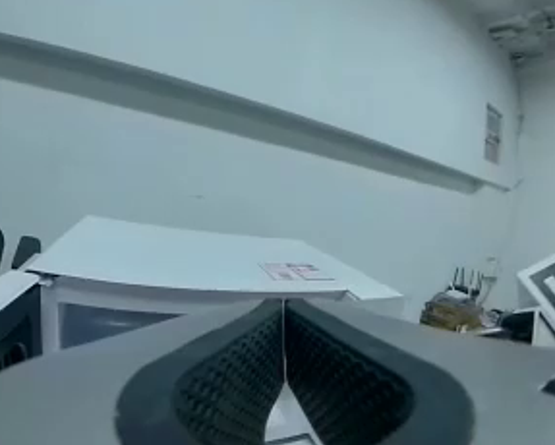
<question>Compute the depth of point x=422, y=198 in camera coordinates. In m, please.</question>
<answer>around 2.15 m</answer>
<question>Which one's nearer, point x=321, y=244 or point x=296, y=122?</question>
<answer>point x=296, y=122</answer>
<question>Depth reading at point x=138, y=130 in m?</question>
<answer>around 1.18 m</answer>
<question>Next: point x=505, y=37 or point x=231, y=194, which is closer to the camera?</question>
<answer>point x=231, y=194</answer>
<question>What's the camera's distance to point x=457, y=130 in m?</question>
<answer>around 2.03 m</answer>
